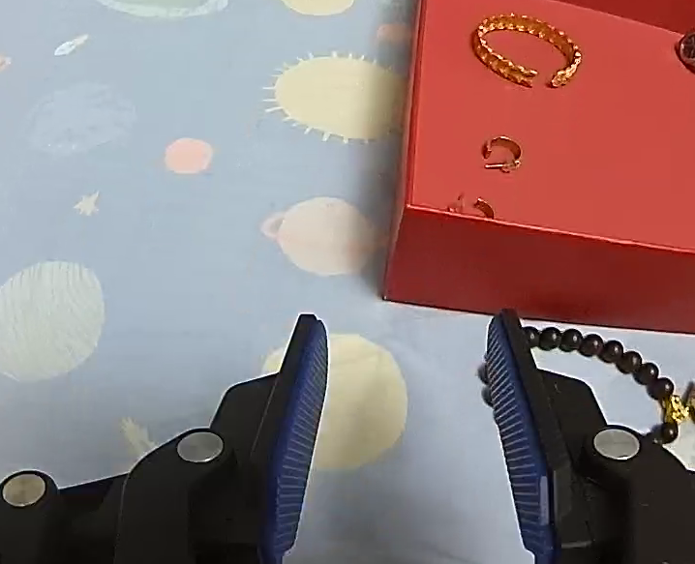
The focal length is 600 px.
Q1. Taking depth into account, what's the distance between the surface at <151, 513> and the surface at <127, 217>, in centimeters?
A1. 16.4 centimeters

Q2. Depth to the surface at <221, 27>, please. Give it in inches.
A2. 11.2 inches

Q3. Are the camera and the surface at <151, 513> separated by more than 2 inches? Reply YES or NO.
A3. YES

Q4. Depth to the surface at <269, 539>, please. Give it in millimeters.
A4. 75 millimeters

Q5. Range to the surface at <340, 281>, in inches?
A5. 8.2 inches

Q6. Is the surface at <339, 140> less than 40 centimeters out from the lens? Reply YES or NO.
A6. YES

